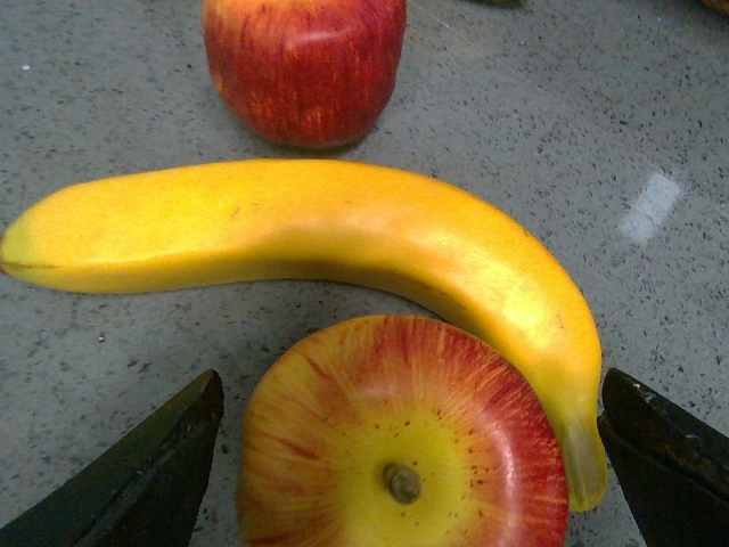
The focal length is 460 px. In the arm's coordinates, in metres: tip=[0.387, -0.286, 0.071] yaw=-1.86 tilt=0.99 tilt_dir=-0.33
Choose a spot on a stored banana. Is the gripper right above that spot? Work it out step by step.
Stored banana: at (401, 233)
Spot straight below the gripper: (404, 376)
Offset right in the picture: about 0.001 m
Offset up in the picture: about 0.044 m
Picture right, in the arm's axes = (cos(yaw), sin(yaw)) = (cos(-1.86), sin(-1.86)) = (-0.285, -0.958)
Picture up, in the arm's axes = (-sin(yaw), cos(yaw)) = (0.958, -0.285)
Move = offset right * picture right + offset up * picture up = 0.001 * (-0.285, -0.958) + 0.044 * (0.958, -0.285) = (0.042, -0.013) m
New position = tip + move = (0.387, -0.286) + (0.042, -0.013) = (0.429, -0.299) m
Distance to move = sqrt(0.042^2 + (-0.013)^2) = 0.044 m
Lined up (within 0.02 m)? 0.044 >= 0.02, so no
